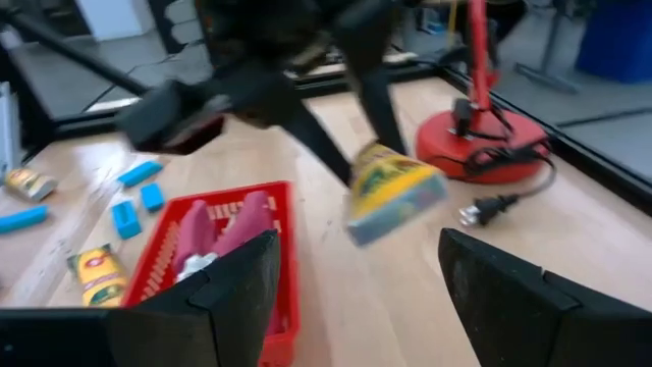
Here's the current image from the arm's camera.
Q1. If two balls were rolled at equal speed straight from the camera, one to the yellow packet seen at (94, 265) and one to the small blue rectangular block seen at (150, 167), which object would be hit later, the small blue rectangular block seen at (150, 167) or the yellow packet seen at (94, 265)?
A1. the small blue rectangular block

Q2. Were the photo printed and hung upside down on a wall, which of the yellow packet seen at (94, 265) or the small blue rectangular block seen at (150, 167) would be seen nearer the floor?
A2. the small blue rectangular block

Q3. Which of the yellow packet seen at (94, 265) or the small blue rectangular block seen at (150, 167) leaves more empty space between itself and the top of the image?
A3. the yellow packet

